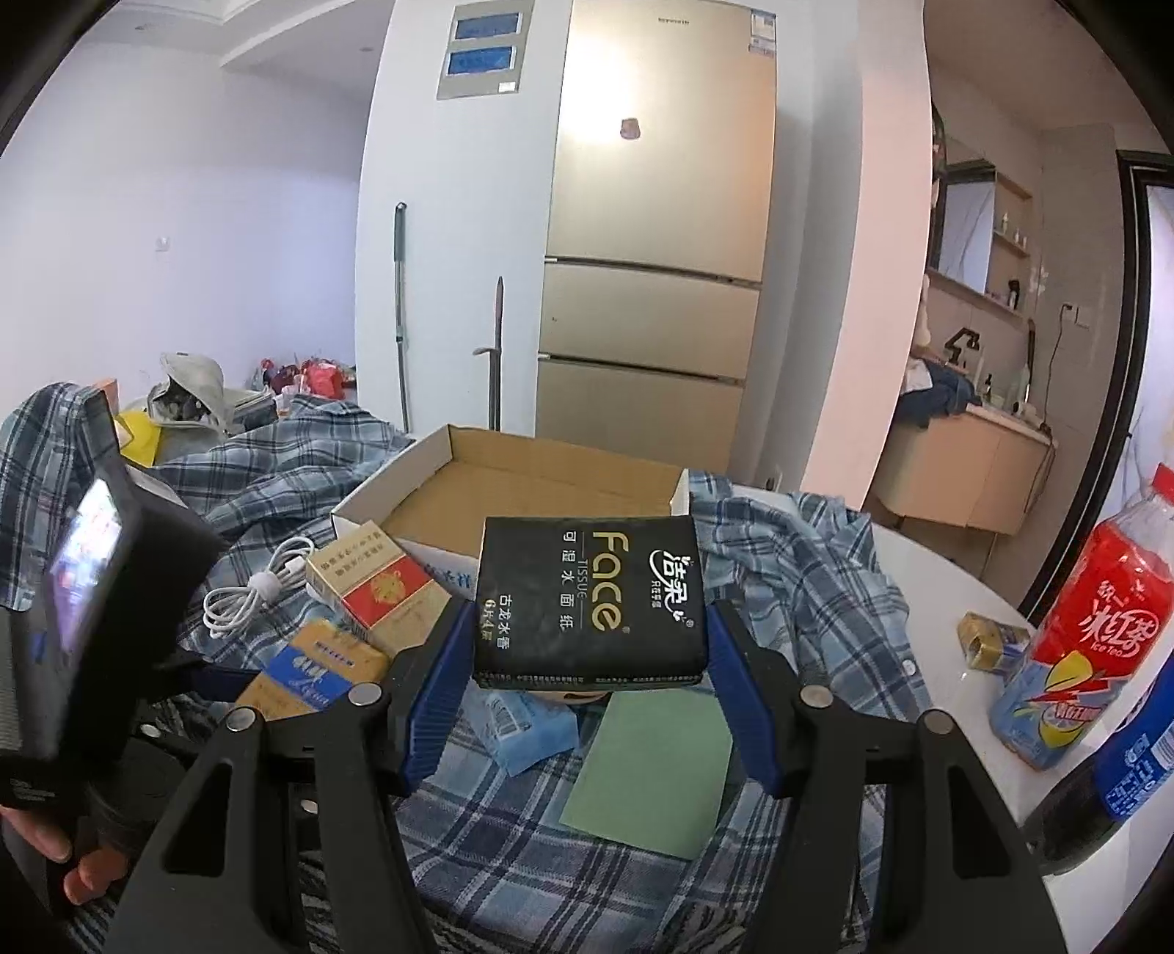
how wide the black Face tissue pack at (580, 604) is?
5.9 cm.
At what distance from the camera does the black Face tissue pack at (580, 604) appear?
11.4 cm.
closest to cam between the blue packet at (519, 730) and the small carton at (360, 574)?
The blue packet.
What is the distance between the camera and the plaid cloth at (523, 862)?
13.7 cm.
